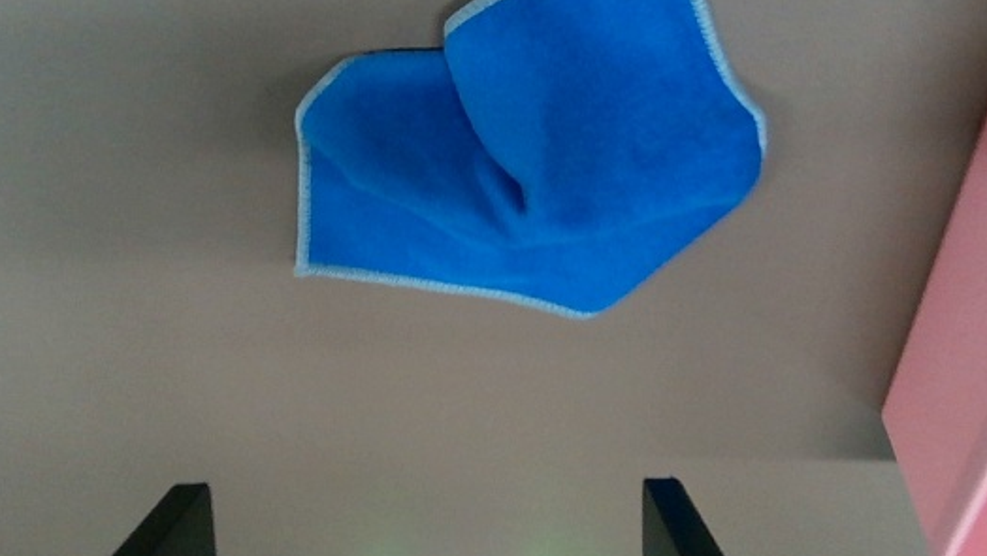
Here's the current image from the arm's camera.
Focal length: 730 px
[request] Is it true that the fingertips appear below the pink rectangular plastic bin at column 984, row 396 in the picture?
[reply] Yes.
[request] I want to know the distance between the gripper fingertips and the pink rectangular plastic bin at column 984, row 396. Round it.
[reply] roughly 28 centimeters
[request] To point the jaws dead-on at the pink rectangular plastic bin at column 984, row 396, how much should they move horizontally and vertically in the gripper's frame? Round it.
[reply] Go 23 centimeters right and 3 centimeters down.
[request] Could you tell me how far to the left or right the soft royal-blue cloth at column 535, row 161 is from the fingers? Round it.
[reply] 4 centimeters right or so.
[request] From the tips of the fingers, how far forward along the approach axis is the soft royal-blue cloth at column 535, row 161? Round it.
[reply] The soft royal-blue cloth at column 535, row 161: 16 centimeters.
